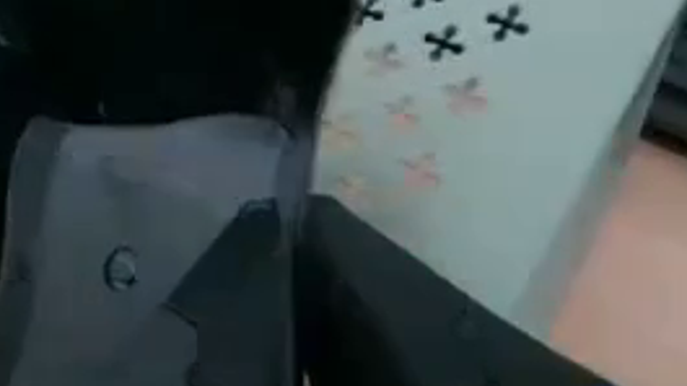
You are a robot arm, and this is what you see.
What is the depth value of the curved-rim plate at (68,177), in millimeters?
147 mm

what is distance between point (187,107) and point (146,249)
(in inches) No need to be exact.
1 in

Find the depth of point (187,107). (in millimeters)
145 mm

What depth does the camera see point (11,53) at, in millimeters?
142 mm

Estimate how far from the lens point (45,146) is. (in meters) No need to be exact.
0.15 m

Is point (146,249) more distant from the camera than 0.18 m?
no

